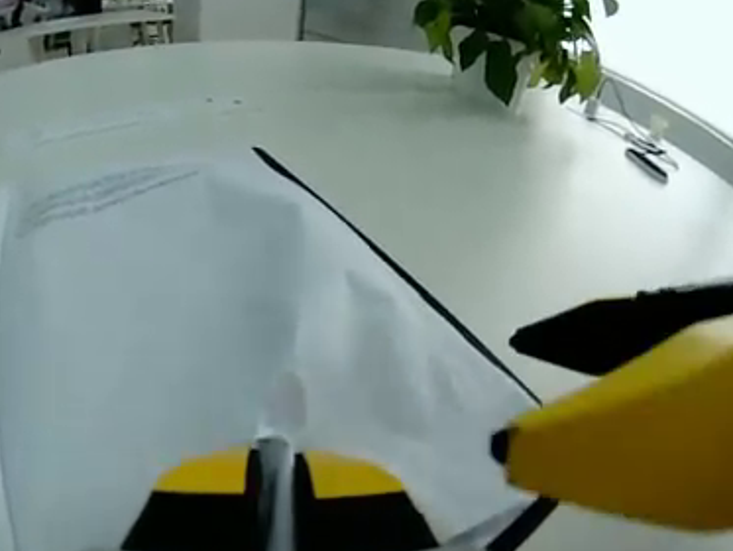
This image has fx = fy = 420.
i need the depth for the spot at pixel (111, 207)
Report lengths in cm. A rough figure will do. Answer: 20 centimeters
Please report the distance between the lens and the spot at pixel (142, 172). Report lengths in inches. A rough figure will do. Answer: 9 inches
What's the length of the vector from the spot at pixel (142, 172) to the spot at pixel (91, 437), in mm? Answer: 190 millimeters
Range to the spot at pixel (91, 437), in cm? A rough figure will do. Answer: 10 centimeters
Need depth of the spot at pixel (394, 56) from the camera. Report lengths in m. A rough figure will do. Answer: 0.99 meters
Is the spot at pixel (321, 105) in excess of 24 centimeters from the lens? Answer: yes
